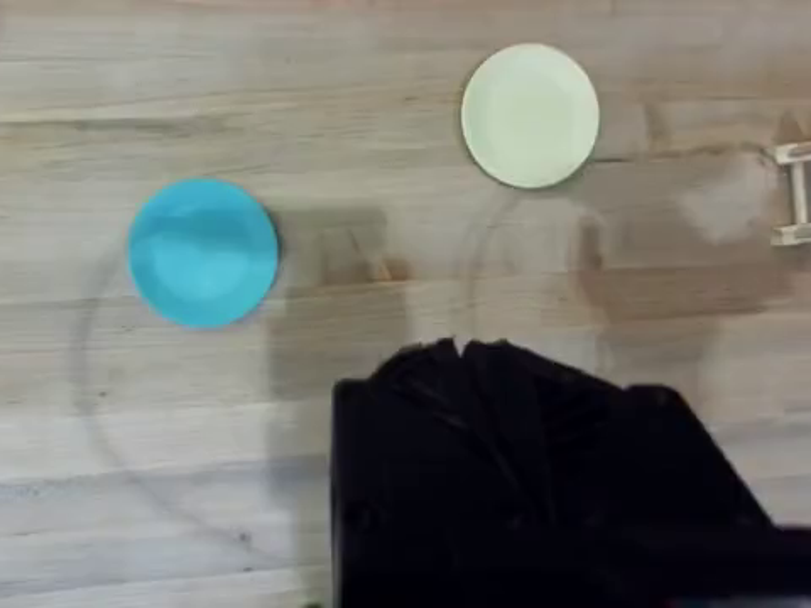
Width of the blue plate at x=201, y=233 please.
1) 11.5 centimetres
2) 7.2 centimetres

1

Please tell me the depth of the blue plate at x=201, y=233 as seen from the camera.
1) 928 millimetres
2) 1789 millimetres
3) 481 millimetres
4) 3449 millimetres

3

